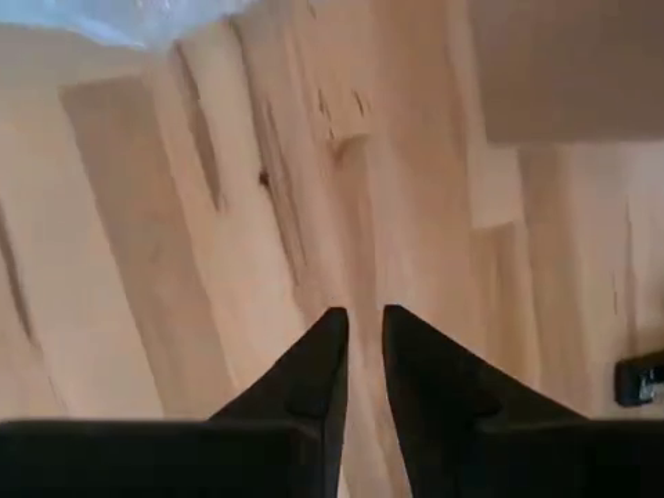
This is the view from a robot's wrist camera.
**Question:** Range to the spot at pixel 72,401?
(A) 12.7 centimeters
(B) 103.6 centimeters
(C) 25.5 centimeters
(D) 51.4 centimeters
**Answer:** C

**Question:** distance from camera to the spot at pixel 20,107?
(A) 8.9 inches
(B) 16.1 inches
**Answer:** A

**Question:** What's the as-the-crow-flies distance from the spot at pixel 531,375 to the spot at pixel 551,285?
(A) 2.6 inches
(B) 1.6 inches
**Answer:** A

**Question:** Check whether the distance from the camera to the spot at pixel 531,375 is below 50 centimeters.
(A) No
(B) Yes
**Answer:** B

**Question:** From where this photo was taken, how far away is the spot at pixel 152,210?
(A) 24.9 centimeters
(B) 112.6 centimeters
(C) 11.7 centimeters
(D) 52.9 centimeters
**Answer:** A

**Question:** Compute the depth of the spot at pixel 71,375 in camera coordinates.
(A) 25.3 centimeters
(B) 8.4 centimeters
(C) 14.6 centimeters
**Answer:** A

